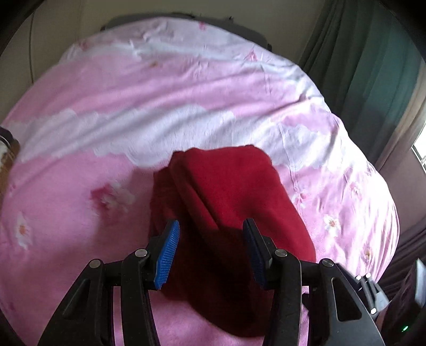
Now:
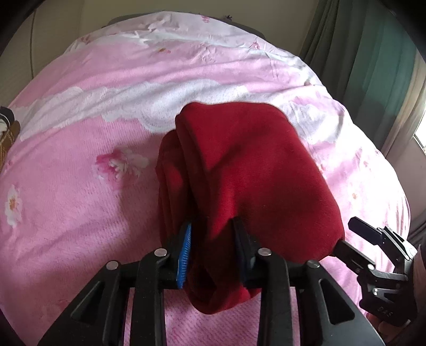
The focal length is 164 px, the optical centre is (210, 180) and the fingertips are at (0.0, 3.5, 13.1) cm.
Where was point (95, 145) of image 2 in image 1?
[89, 178]
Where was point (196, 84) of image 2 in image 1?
[182, 112]
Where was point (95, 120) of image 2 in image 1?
[87, 154]
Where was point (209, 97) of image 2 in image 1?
[193, 127]
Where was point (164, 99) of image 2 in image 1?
[149, 132]
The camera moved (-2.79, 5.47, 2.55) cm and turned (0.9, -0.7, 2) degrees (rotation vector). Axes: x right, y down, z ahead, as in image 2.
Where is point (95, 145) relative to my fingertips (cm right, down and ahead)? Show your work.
Match in image 1: (89, 178)
Lens distortion: too large to triangulate
Depth by eye ~ 17.3 cm
Right of the camera ~ -15.1 cm
Down from the camera ~ -4.7 cm
From the fingertips = (right, down, depth) - fingertips = (-15.1, -4.7, 17.3) - (0.0, 3.5, 13.1) = (-15.1, -8.2, 4.2) cm
If I closed now, would that point be between the fingertips? no
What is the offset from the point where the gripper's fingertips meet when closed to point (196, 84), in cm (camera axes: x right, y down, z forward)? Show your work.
Match in image 1: (182, 112)
Lens distortion: too large to triangulate
Depth by eye ~ 26.1 cm
Right of the camera ~ -2.6 cm
Down from the camera ~ -17.5 cm
From the fingertips = (right, down, depth) - fingertips = (-2.6, -17.5, 26.1) - (0.0, 3.5, 13.1) = (-2.6, -21.0, 13.0) cm
If I closed now, would that point be between the fingertips? no
